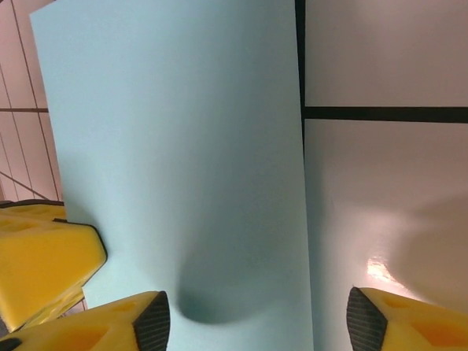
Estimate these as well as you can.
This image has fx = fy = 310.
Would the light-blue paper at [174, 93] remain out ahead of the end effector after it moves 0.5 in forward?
yes

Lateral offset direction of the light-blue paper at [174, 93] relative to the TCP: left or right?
left

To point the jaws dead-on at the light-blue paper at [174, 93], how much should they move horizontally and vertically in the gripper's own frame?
left 1.0 in, up 2.3 in

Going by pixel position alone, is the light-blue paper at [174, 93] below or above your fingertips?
above

